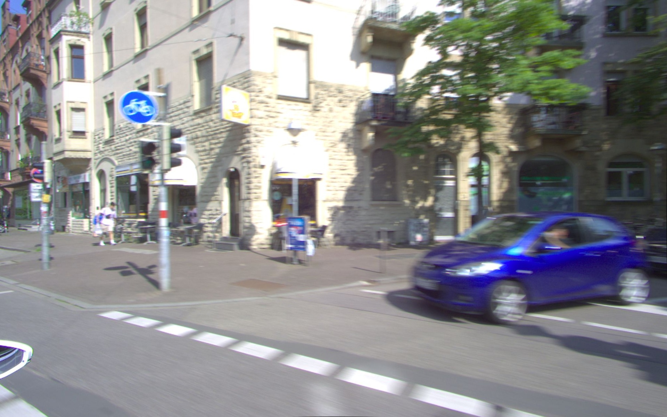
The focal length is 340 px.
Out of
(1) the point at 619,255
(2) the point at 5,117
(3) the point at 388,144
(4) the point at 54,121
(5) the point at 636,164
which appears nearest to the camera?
(1) the point at 619,255

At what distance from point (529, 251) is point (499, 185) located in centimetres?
1100

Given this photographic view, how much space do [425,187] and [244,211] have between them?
23.6 feet

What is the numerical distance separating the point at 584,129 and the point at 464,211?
664 centimetres

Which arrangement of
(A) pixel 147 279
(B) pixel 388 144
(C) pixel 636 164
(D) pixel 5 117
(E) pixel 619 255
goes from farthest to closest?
(D) pixel 5 117 > (C) pixel 636 164 > (B) pixel 388 144 > (A) pixel 147 279 > (E) pixel 619 255

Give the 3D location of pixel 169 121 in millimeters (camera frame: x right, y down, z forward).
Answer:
(-3146, -1708, 6518)

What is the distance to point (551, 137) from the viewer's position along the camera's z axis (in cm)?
1477

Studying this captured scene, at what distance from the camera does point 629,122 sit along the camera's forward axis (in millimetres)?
12170

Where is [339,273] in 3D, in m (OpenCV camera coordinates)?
(0.14, 1.30, 7.85)

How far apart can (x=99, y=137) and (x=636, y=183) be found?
28419 mm

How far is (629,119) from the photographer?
40.1 ft

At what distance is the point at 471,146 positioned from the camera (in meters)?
14.4

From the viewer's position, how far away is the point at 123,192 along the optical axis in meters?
18.3

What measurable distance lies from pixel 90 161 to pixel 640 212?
28.4 meters

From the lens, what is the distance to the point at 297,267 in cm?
874

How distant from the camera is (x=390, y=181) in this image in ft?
45.0

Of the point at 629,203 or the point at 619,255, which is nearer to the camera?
the point at 619,255

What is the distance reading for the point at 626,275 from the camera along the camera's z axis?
16.8 feet

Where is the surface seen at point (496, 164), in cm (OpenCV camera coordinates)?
(698, -206, 1464)

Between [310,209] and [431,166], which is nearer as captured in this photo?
[431,166]

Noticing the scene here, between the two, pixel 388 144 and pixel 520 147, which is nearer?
pixel 388 144

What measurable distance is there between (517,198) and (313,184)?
894cm

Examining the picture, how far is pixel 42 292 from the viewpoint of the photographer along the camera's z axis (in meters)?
6.50
